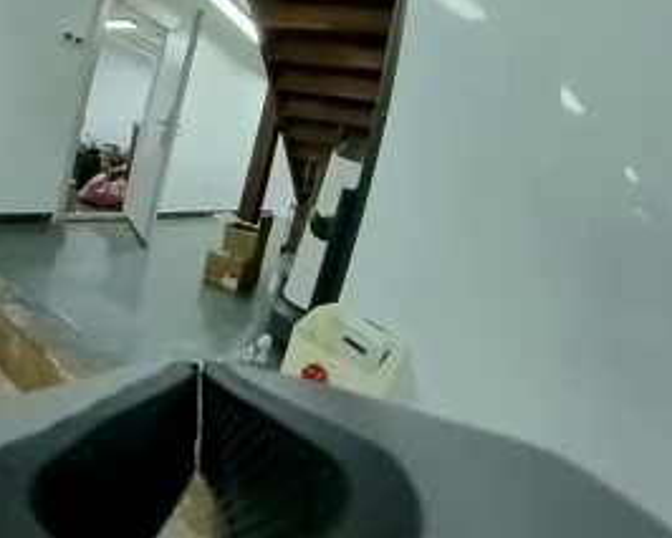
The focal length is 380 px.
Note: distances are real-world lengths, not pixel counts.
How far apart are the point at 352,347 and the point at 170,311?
1.708 m

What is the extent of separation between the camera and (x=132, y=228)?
10.136 ft

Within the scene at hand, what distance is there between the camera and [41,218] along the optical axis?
233.1cm

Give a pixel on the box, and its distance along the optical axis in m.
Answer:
(352, 352), 0.457 m

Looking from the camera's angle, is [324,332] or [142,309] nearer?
[324,332]

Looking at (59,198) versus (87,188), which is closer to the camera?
(59,198)

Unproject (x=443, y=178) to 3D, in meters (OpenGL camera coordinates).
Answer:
(0.140, 0.111, -0.497)

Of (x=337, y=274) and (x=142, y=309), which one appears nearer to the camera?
(x=337, y=274)

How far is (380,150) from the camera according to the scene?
0.537 meters

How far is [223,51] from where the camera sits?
11.870ft

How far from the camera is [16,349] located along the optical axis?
122.1 centimetres

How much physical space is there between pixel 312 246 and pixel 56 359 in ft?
3.948

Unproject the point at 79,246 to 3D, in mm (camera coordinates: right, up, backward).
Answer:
(-1773, 91, -2283)

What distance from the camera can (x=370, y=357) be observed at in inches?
17.81

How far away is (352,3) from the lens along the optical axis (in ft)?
6.480

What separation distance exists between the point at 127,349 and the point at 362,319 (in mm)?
1268

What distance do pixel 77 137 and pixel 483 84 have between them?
2.999 m

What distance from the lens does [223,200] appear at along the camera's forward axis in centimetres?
461.6
